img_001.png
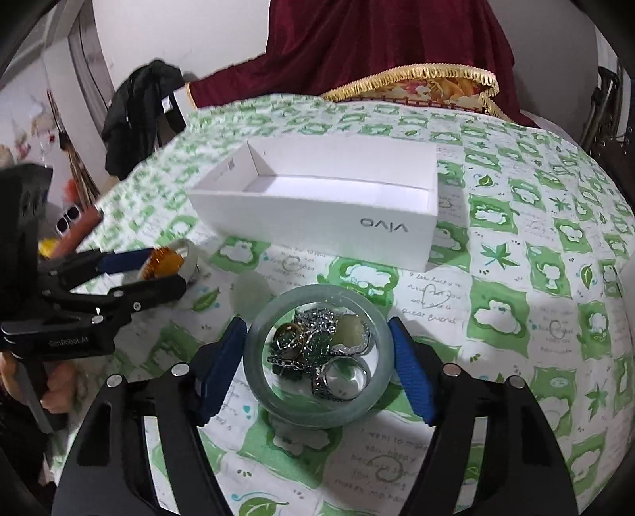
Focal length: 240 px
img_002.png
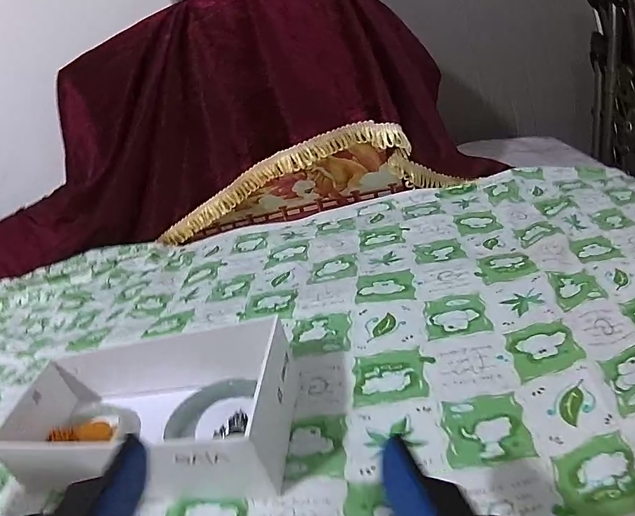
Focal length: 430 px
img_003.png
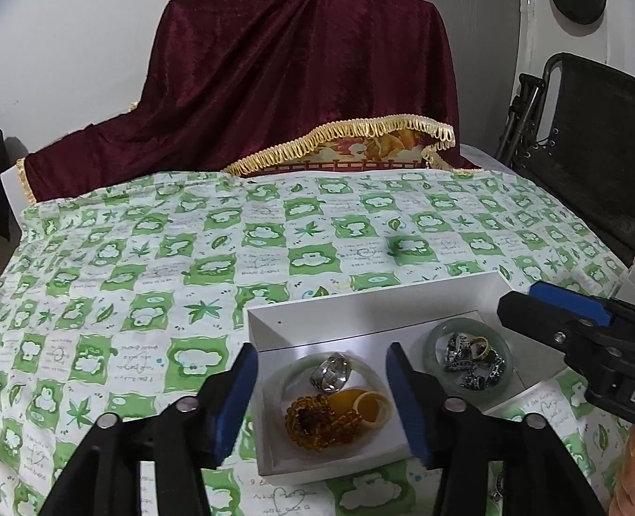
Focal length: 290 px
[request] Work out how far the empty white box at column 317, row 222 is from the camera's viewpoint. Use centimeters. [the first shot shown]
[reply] 14.5 centimetres
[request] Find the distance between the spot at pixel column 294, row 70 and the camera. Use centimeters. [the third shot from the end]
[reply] 37.0 centimetres
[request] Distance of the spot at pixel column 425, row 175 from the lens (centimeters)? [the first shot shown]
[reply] 17.9 centimetres
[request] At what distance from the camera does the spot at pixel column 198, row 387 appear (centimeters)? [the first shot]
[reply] 6.4 centimetres
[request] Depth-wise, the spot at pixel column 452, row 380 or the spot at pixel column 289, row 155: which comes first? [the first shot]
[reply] The spot at pixel column 452, row 380
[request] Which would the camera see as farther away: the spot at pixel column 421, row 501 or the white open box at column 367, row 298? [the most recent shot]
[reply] The white open box at column 367, row 298
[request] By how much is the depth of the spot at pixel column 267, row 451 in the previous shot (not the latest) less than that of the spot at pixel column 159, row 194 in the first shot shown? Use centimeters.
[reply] 11.2 centimetres
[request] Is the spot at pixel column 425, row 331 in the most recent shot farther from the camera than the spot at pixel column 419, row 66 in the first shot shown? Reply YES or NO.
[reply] NO
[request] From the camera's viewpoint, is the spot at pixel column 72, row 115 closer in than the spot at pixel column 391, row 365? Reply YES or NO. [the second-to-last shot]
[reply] NO
